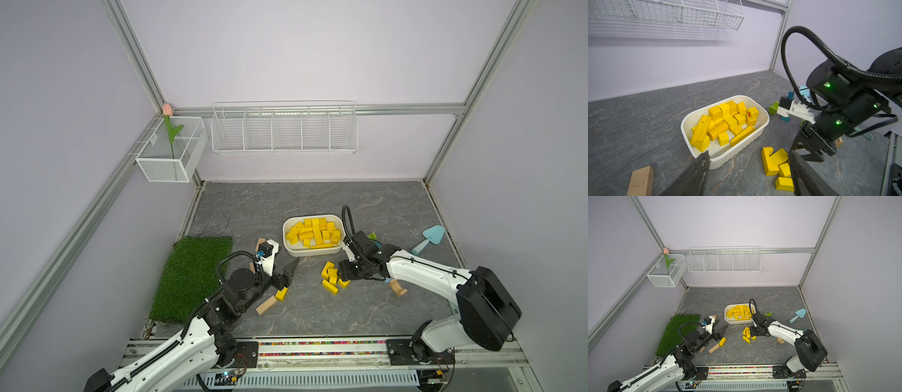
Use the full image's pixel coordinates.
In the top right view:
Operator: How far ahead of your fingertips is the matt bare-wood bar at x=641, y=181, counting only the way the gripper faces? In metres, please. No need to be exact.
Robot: 0.06 metres from the fingertips.
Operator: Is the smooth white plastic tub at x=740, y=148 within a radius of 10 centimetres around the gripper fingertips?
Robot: No.
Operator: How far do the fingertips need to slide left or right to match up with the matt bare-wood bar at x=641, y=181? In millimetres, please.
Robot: About 207 millimetres to the left.
